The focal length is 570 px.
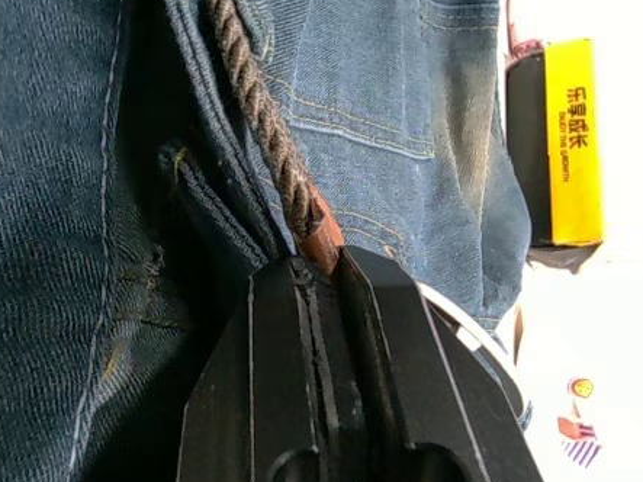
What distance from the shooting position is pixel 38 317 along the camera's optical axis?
0.084 m

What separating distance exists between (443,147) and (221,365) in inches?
11.58

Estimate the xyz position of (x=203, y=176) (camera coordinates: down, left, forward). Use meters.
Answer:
(-0.011, 0.020, 0.097)

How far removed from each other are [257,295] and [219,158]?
0.028 m

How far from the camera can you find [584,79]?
54.4 cm

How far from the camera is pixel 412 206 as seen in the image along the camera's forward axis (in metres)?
0.283

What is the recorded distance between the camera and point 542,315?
0.550 meters

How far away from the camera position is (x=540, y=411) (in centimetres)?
53.0

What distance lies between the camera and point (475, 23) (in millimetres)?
344

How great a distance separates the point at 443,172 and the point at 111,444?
275mm

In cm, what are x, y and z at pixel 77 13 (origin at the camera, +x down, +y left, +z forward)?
(-3.9, 4.2, 9.4)

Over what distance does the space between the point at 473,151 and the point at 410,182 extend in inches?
3.54

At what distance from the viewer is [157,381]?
0.330 ft

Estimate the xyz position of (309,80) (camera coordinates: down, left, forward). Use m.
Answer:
(-0.055, 0.004, 0.198)

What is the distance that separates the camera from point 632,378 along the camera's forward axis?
0.593m

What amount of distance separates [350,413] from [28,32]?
0.247ft

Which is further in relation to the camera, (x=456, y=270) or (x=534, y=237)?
(x=534, y=237)

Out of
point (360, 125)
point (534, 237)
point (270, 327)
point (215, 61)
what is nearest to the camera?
point (270, 327)

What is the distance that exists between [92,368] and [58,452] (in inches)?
0.52

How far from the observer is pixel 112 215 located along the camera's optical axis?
0.098 metres

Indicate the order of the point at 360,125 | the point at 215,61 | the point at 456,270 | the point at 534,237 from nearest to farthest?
the point at 215,61
the point at 360,125
the point at 456,270
the point at 534,237

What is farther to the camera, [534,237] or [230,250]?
[534,237]

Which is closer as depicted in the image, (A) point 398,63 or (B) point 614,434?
(A) point 398,63
